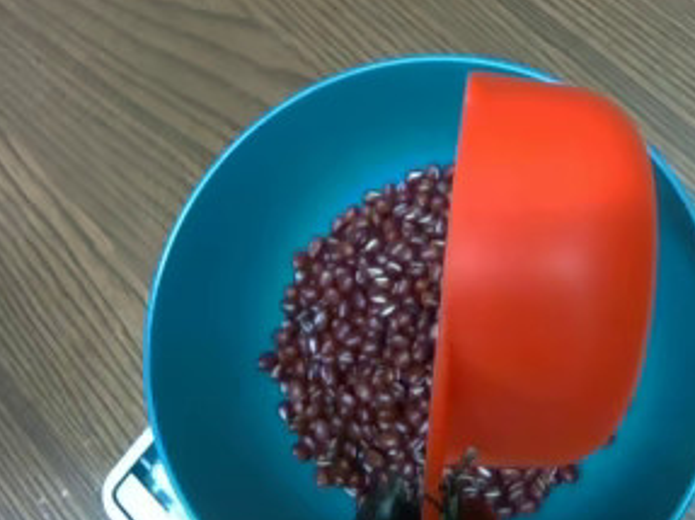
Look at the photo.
(1) What distance is point x=410, y=453 from the camera at?
Solution: 10.3 in
(2) For this image, determine the depth of point x=417, y=100.
Solution: 9.8 in
(3) Is it the case that point x=136, y=351 is closer to the camera than point x=415, y=393? (yes/no)
Solution: no
(4) How far is point x=25, y=44 from where the picture was taken?
Solution: 15.9 in
(5) Tell me the distance from the viewpoint to point x=250, y=441.
Solution: 10.6 in
(6) camera to point x=427, y=102 distance pls
Solution: 9.9 in
